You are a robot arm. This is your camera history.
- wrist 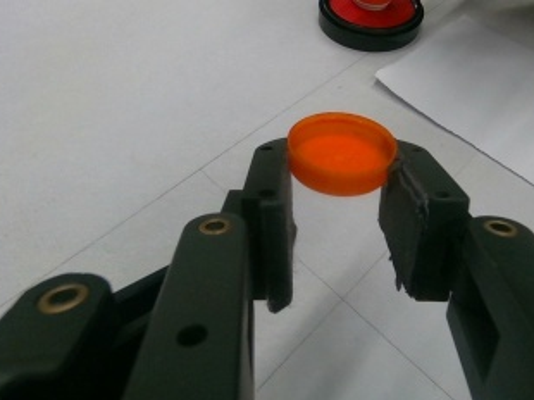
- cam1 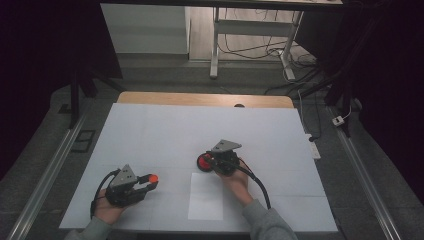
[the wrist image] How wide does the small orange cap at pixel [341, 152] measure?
Best guess: 3.1 cm.
